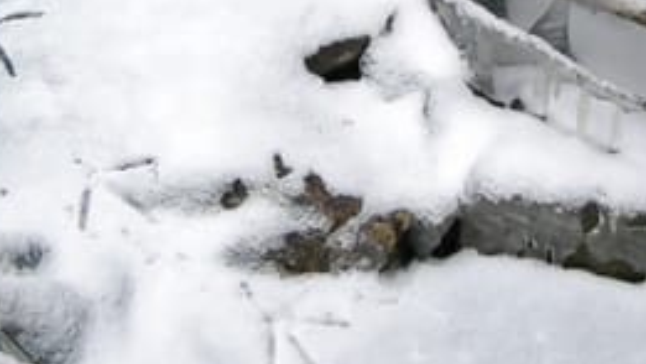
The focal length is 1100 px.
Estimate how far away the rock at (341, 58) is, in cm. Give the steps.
Edge pixels: (303, 60), (366, 51)
True span ≈ 10.3 cm
Apparent span = √((366 − 303)² + (60 − 51)²) = 64 px
Depth = focal length × true span ÷ apparent span = 1100 × 10.3 ÷ 64 = 177.0 cm
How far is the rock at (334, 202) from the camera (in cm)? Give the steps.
Edge pixels: (303, 179), (360, 210)
True span ≈ 9.9 cm
Apparent span = √((360 − 303)² + (210 − 179)²) = 65 px
Depth = focal length × true span ÷ apparent span = 1100 × 9.9 ÷ 65 = 167.5 cm
